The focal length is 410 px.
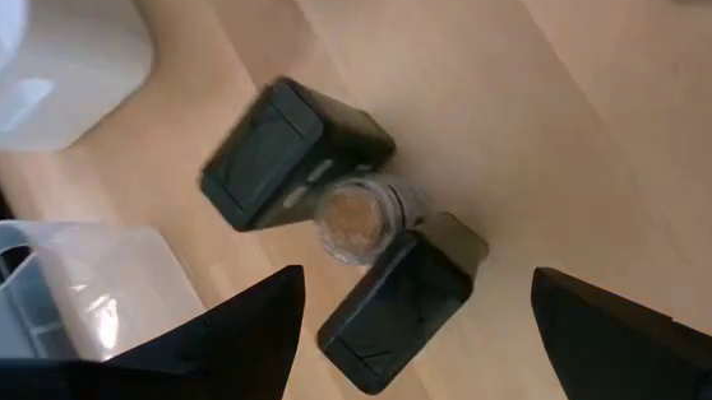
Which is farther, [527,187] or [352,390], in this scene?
[352,390]

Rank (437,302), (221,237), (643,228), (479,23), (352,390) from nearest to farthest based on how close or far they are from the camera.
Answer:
(437,302), (643,228), (479,23), (352,390), (221,237)

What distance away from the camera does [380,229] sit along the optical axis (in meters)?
0.155

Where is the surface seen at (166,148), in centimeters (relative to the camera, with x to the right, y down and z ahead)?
(-12.3, -3.3, 27.3)

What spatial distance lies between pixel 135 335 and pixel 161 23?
211 millimetres

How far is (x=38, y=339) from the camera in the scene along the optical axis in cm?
29.8

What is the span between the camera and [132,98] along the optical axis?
0.282 meters

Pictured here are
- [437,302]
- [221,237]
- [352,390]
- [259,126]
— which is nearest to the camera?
[437,302]

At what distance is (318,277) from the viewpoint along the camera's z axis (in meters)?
0.236

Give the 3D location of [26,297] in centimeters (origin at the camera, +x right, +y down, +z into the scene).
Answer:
(-24.2, 7.2, 30.5)

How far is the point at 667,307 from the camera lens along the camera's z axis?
17.3 centimetres

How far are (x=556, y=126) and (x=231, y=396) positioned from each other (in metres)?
0.177

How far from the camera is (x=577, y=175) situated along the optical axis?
184 mm

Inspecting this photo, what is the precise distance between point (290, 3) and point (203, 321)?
0.684ft

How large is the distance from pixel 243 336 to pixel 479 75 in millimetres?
172

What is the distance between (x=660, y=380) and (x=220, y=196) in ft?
0.455

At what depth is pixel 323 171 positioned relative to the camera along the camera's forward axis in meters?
0.160

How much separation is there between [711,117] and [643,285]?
0.075 meters

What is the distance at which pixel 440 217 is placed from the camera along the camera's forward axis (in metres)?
0.187

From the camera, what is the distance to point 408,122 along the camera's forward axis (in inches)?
8.36

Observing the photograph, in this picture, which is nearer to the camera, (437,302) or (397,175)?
(437,302)

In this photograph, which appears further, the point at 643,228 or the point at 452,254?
the point at 643,228

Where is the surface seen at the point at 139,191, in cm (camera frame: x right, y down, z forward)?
(-14.7, -0.5, 28.4)
